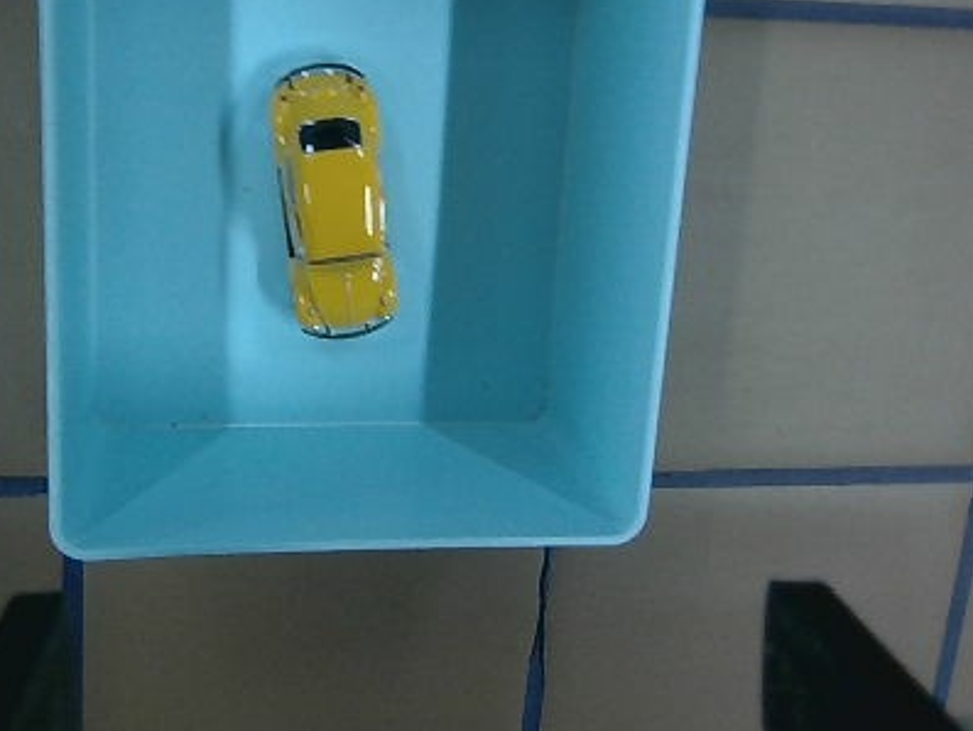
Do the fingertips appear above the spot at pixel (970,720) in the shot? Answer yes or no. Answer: yes
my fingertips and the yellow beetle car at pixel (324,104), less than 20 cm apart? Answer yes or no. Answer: no
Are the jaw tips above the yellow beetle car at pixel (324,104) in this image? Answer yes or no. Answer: no
